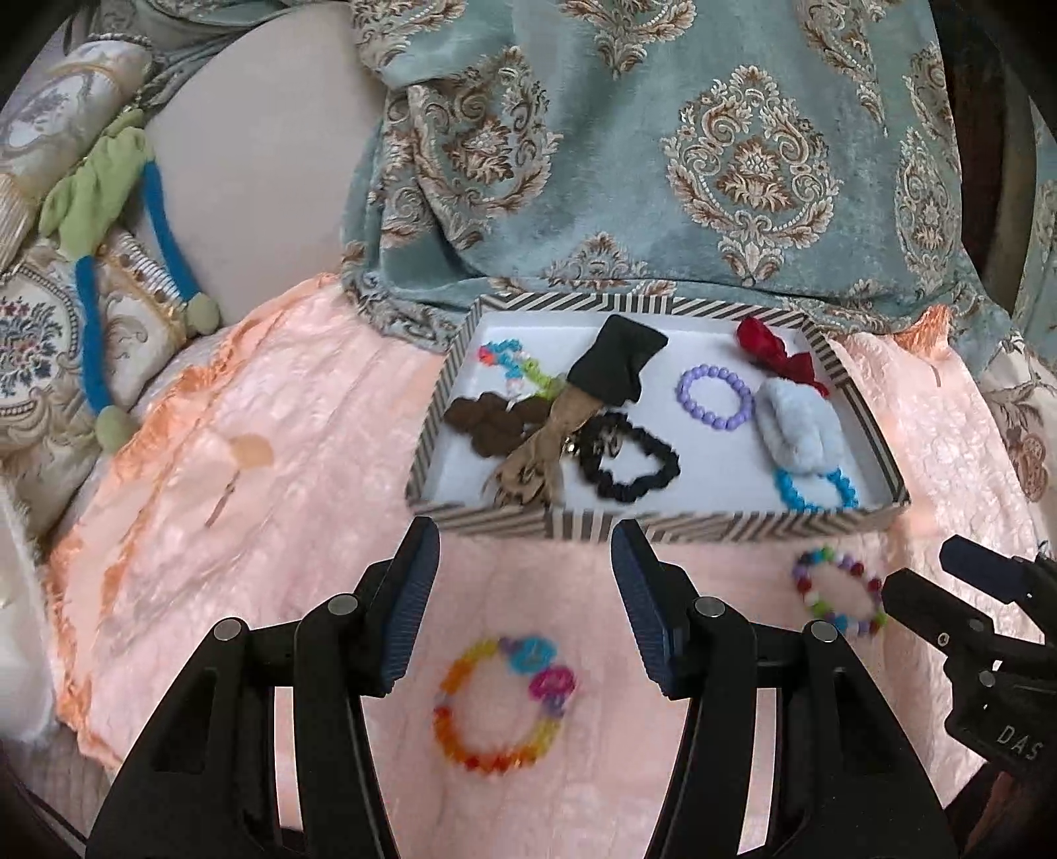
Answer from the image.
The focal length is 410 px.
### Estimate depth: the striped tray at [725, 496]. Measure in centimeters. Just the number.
24.0

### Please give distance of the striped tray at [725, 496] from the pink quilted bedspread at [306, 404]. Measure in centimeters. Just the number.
35.3

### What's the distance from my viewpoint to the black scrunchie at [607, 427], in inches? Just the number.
10.5

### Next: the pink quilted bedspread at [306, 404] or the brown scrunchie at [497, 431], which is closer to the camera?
brown scrunchie

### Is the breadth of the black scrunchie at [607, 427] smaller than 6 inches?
yes

